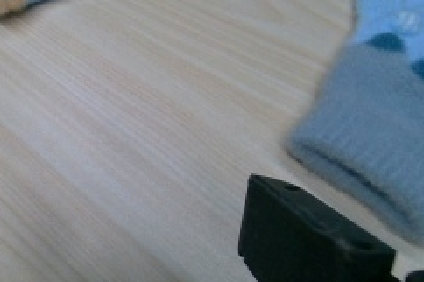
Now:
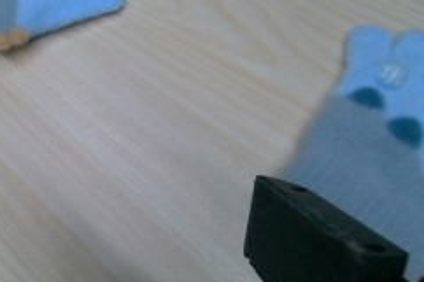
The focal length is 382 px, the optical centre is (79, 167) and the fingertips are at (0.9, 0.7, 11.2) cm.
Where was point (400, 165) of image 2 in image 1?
out of view
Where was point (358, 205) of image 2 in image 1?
[391, 145]
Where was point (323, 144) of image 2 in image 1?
[344, 89]
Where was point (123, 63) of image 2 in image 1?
[126, 26]
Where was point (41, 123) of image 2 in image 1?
[42, 85]
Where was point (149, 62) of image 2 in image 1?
[153, 23]
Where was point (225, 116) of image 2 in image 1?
[236, 71]
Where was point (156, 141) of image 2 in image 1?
[166, 97]
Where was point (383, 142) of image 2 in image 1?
[408, 83]
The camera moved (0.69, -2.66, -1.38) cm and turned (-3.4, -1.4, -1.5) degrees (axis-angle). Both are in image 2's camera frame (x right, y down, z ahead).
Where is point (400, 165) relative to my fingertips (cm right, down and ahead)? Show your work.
Match in image 1: out of view, so can't triangulate
Depth ≈ 14.7 cm
Right of the camera = (x − centre x) × depth ÷ focal length = (400 − 79) × 14.7 ÷ 382 = 12.4 cm
Down from the camera = (y − centre y) × depth ÷ focal length = (165 − 167) × 14.7 ÷ 382 = -0.1 cm
Offset = (right, down, depth) − fingertips = (12.4, -0.1, 14.7) − (0.9, 0.7, 11.2) = (11.5, -0.8, 3.5) cm
Would closing now pinch that exact spot? no
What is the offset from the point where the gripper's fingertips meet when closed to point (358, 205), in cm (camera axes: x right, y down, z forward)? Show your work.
Match in image 1: (391, 145)
Lens distortion: small
Without the rotation = (391, 145) rotated by (3.4, 1.4, 1.5) degrees = (409, 130)
Shift in y = 130 − 205 = -75 px
Pixels from centre = 130 − 167 = -37 px
Depth = (focal length × move down − pixels from centre × move ahead) ÷ shift = (382 × (-2.66) − (-37) × (-1.38)) ÷ (-75) = (-1016.12 − 51.06) ÷ (-75) = -1067.18 ÷ (-75) = 14.2 cm
Right of the camera = (x − centre x) × depth ÷ focal length = (358 − 79) × 14.2 ÷ 382 = 10.4 cm
Down from the camera = (y − centre y) × depth ÷ focal length = (205 − 167) × 14.2 ÷ 382 = 1.4 cm
Offset = (right, down, depth) − fingertips = (10.4, 1.4, 14.2) − (0.9, 0.7, 11.2) = (9.5, 0.7, 3.0) cm
Would closing now pinch that exact spot? no
